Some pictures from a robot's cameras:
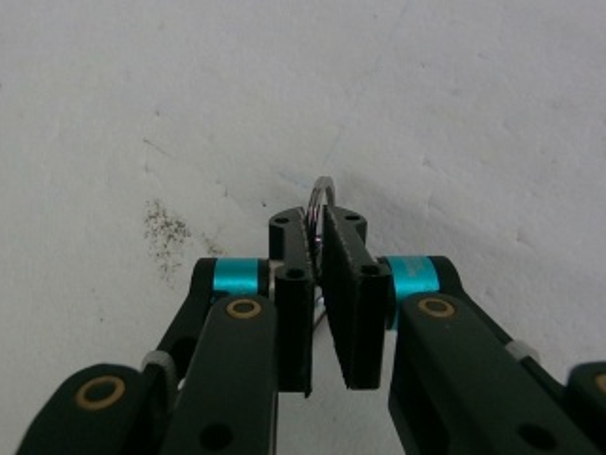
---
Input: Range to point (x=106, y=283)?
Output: 15 cm
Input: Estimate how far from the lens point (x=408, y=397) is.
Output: 7 cm
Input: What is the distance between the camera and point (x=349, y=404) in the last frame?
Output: 12 cm
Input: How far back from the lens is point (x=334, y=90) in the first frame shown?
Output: 13 cm
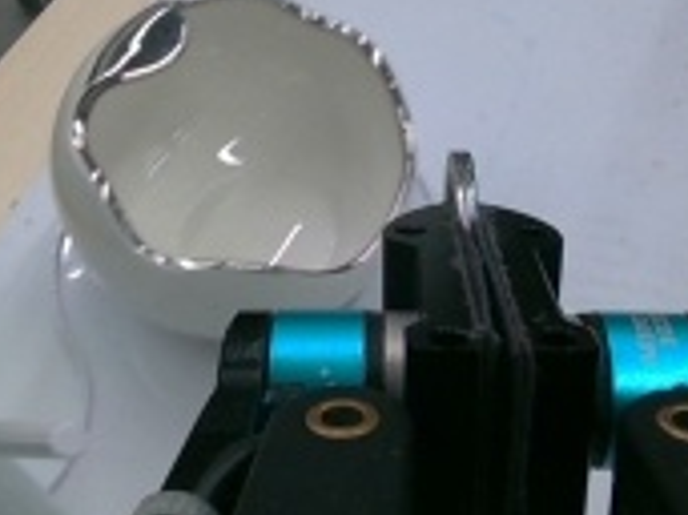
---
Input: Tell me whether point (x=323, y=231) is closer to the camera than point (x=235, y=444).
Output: No
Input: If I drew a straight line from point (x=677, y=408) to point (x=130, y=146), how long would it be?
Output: 29 cm
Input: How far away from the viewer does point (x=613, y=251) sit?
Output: 39 cm
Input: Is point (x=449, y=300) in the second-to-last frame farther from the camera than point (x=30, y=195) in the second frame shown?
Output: No
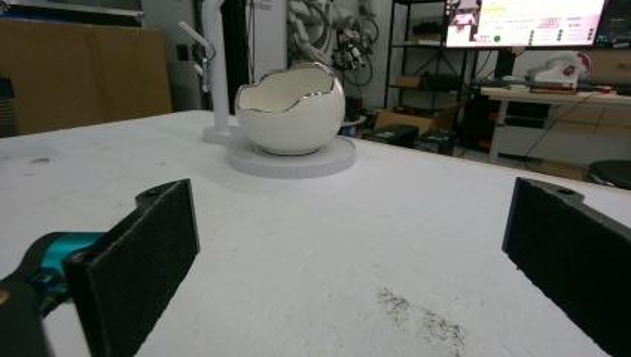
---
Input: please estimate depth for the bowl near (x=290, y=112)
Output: 34 cm
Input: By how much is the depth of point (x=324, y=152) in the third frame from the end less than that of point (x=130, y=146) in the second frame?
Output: 21 cm
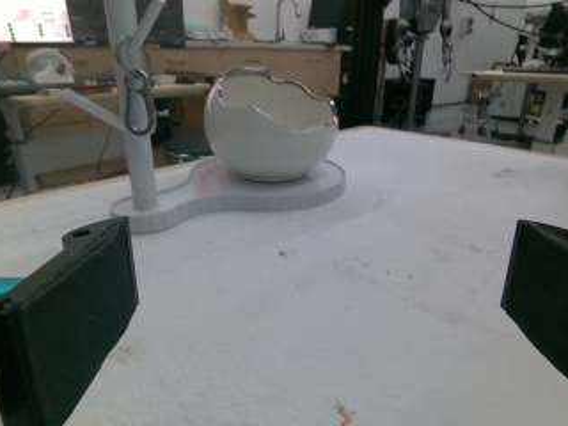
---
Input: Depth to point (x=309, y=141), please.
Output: 36 cm
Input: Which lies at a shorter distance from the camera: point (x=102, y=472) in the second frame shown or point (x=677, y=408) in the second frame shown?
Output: Point (x=677, y=408) in the second frame shown
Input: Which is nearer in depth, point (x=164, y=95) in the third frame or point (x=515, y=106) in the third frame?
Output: Point (x=515, y=106) in the third frame
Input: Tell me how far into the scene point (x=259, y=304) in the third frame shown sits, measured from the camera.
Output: 18 cm
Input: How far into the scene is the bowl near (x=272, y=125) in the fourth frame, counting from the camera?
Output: 34 cm
